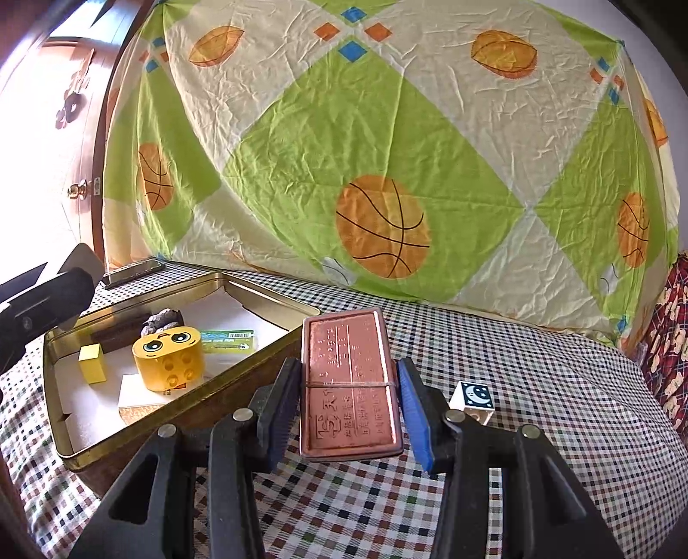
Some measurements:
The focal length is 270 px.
Measured from the camera, the surface at <235, 260> is 50 centimeters away.
The distance from the surface at <469, 435> to the surface at <180, 185> is 60 centimeters.
The surface at <180, 185> is at a depth of 43 centimeters.
From the look of it, the surface at <191, 255> is 49 centimeters from the camera.
The distance from the camera to the surface at <278, 473> is 15 centimeters.
